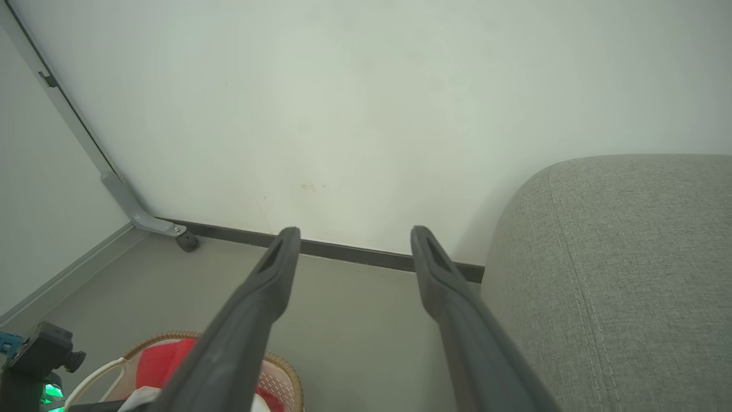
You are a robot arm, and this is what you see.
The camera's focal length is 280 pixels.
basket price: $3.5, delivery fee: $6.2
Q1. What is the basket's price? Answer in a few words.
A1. $3.5

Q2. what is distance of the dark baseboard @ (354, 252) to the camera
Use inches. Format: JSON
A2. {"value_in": 25.6}

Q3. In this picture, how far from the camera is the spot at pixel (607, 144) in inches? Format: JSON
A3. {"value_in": 13.5}

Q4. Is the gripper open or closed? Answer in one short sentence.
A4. The gripper is open.

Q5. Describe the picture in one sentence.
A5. Two dark gripper fingers reach over a grey floor in front of a white wall, with a grey upholstered piece on the right and a basket holding red and white items at the lower left.

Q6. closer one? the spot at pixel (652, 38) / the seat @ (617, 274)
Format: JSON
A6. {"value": "seat @ (617, 274)"}

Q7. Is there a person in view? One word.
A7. No

